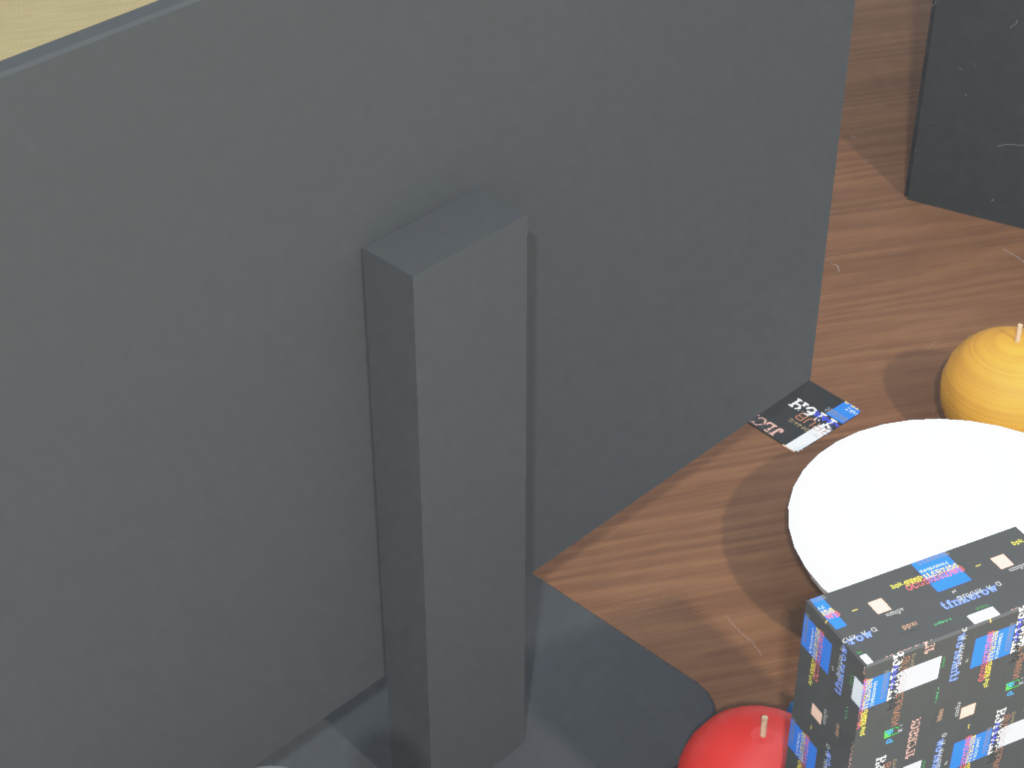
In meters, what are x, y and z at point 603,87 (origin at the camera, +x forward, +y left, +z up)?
(0.705, -0.034, 0.111)

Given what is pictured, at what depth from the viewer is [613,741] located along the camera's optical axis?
0.82 m

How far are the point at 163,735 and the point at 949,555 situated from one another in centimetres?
29.0

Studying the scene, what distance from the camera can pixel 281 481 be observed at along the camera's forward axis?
0.67 metres

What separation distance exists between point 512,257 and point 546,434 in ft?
0.43

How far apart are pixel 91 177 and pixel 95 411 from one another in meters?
0.08

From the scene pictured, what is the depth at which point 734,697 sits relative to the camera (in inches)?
33.74

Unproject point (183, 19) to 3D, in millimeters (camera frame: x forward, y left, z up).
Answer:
(545, 95, 106)

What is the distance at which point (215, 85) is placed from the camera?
1.852 feet

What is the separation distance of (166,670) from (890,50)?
0.88m

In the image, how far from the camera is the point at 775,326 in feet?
2.89

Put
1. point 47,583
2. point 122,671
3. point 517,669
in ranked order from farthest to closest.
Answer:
point 517,669 → point 122,671 → point 47,583

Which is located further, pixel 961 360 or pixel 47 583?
pixel 961 360

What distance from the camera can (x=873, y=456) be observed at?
943 millimetres

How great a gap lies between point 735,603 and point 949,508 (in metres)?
0.13

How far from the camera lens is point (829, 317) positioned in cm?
110.0

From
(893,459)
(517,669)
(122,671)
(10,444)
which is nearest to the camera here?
(10,444)

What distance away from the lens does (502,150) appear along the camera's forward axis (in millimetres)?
678

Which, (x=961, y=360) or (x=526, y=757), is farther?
(x=961, y=360)

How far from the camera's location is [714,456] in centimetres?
99.7

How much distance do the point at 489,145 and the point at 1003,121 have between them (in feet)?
1.87

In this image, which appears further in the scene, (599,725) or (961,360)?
(961,360)

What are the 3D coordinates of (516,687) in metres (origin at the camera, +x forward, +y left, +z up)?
(0.796, -0.002, -0.129)
